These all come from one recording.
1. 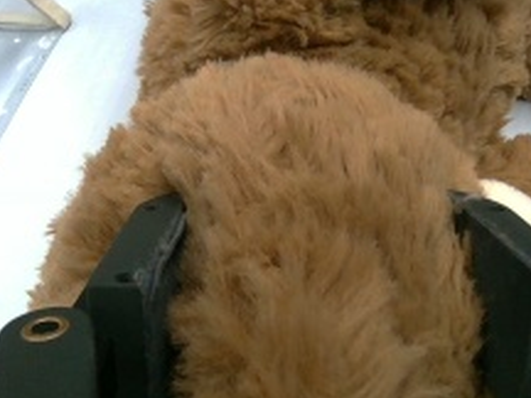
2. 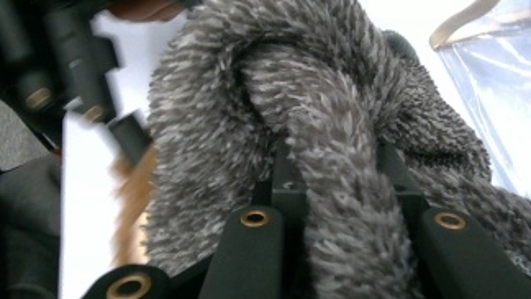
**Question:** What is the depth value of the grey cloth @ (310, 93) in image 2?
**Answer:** Approximately 8.5 centimeters

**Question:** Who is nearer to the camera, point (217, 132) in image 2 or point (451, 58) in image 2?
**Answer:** Point (217, 132) in image 2

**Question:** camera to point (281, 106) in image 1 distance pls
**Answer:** Approximately 10.2 centimeters

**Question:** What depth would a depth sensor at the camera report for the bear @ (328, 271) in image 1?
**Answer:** Approximately 8.3 centimeters

